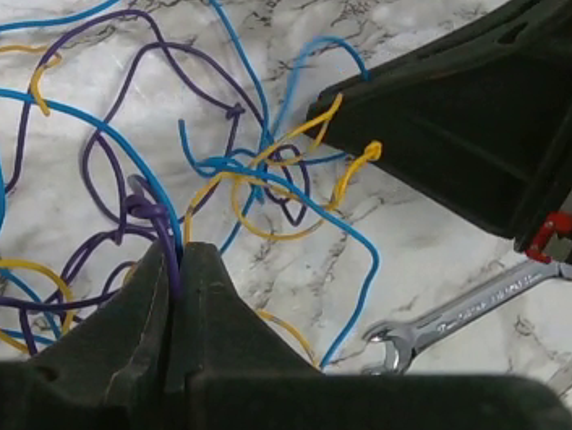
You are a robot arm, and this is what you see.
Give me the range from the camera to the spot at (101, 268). 22 centimetres
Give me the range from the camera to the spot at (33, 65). 20 centimetres
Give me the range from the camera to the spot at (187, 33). 23 centimetres
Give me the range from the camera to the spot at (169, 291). 11 centimetres
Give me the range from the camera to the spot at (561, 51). 18 centimetres
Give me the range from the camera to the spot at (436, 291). 30 centimetres
